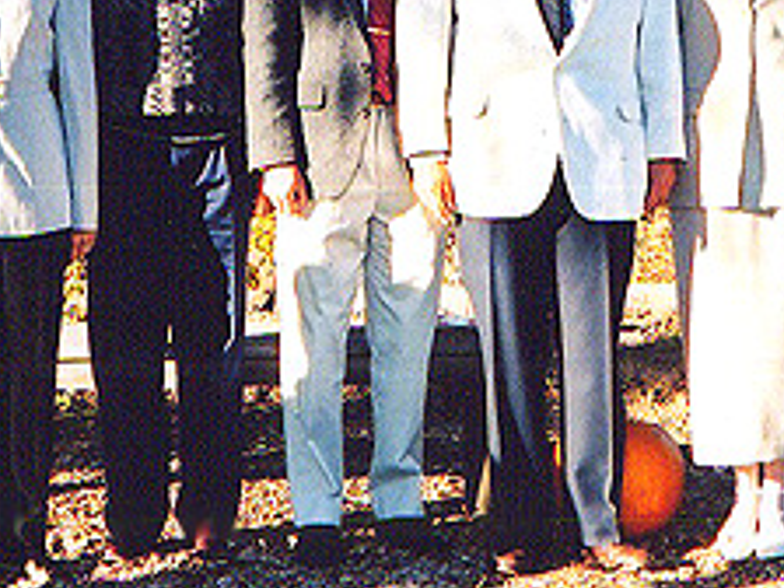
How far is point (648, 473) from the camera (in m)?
5.672
